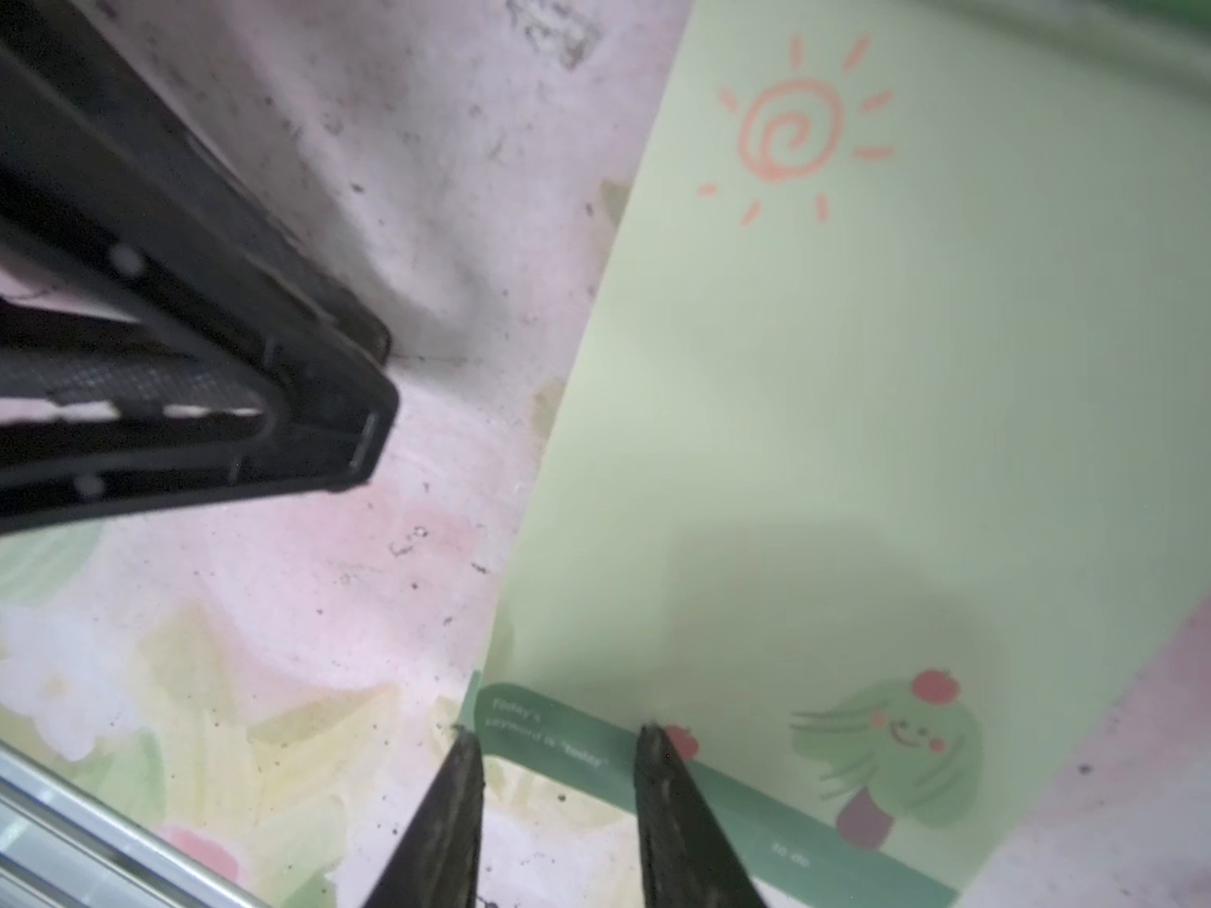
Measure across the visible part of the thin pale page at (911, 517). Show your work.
Real size ≈ 12.3 cm
Edges: (786, 890), (1068, 53)
Apparent size = √((1068 - 786)² + (890 - 53)²) = 883 px
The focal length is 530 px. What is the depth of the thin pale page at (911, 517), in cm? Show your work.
Depth = focal length · real size / apparent size = 530 · 12.3 / 883 = 7.4 cm
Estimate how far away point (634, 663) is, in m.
0.089
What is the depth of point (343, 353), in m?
0.065
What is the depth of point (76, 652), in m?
0.130
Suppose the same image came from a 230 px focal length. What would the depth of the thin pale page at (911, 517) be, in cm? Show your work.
Depth = focal length · real size / apparent size = 230 · 12.3 / 883 = 3.2 cm
